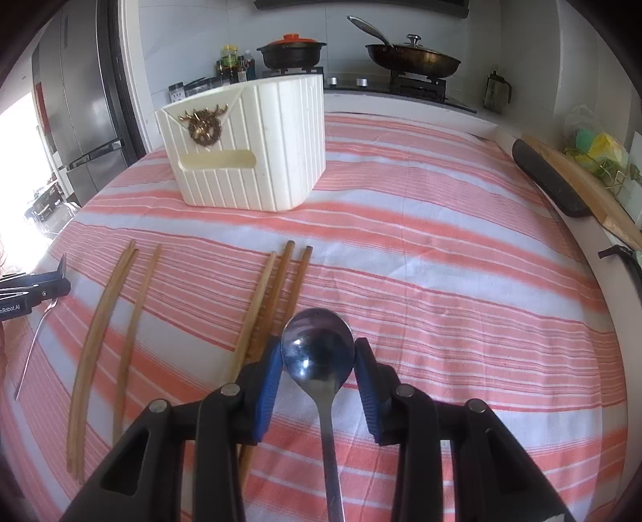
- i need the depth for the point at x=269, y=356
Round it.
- Around 10 cm
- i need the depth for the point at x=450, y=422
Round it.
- Around 6 cm
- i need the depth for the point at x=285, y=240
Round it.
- Around 20 cm
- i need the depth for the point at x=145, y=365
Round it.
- Around 13 cm
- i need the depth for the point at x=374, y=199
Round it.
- Around 23 cm
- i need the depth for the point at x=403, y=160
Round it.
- Around 30 cm
